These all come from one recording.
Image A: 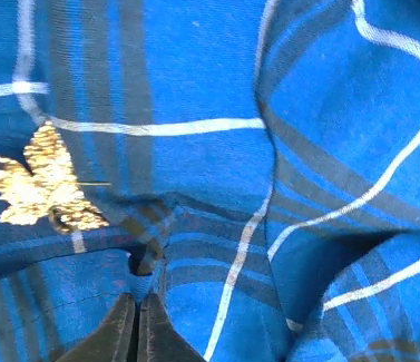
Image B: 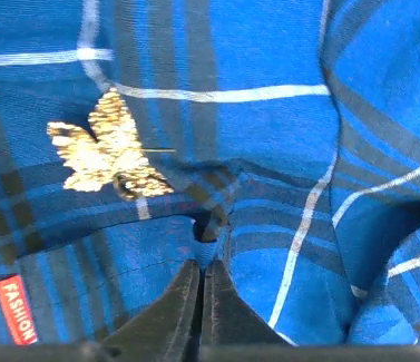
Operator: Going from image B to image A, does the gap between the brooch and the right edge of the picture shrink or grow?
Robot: grow
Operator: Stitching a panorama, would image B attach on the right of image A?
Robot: no
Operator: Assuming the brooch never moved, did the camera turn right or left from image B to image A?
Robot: right
